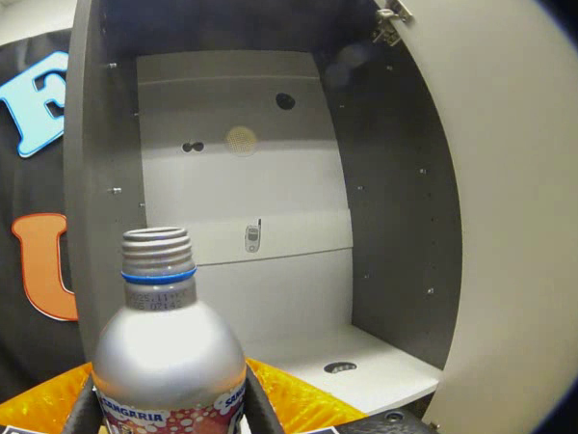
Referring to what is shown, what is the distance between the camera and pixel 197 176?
18.66 inches

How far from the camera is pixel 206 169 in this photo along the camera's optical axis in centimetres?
48.1

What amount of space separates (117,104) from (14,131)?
566 mm

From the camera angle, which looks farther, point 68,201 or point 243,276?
point 243,276

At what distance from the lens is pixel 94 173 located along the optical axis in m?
0.187

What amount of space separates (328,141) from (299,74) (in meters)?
0.168

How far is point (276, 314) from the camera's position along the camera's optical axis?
0.493 meters

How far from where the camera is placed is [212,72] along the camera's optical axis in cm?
51.2

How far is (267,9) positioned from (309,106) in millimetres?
227

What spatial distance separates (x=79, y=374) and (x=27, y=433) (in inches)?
2.13

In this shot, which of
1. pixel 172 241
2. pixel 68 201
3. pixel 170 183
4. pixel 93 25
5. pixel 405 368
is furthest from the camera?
pixel 170 183

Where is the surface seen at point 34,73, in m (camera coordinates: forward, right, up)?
(0.553, -0.655, 0.486)

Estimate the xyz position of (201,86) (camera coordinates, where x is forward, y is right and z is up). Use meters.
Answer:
(0.501, -0.140, 0.272)

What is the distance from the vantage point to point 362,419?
8.0 cm

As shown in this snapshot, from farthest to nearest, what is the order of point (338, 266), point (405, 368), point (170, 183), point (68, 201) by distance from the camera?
1. point (338, 266)
2. point (170, 183)
3. point (405, 368)
4. point (68, 201)

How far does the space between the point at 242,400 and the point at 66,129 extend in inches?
8.22

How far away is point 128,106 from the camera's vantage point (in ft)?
1.149

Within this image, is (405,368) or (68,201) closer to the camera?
(68,201)

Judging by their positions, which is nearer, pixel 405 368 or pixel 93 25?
pixel 93 25

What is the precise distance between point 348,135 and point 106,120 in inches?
16.05

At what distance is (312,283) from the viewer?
0.518m

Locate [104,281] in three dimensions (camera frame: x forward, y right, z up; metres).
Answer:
(0.182, -0.126, -0.052)

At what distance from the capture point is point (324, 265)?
527mm
